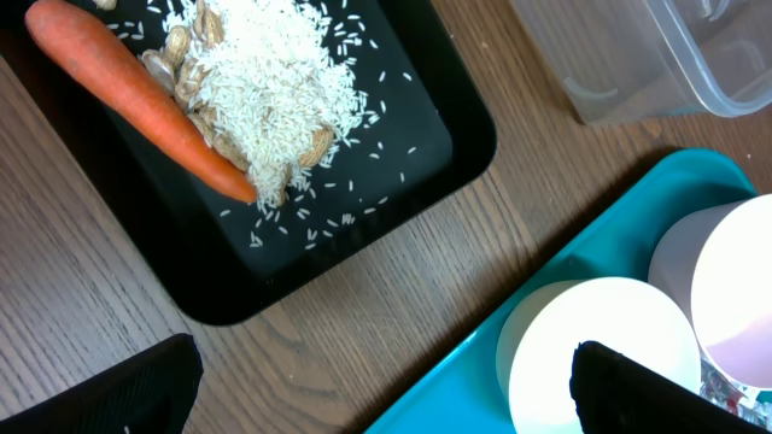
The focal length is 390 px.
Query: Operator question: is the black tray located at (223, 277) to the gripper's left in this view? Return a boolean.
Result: true
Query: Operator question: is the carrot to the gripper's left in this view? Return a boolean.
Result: true
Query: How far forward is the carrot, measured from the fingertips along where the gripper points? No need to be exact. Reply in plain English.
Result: 0.13 metres ahead.
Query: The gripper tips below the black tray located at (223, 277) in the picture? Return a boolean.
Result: True.
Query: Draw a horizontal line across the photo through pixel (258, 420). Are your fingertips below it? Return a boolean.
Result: False.
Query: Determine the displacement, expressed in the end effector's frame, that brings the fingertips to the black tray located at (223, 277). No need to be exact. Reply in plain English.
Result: Move the gripper 0.09 metres left, 0.06 metres down and 0.12 metres forward.
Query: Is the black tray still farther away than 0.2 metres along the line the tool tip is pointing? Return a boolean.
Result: false
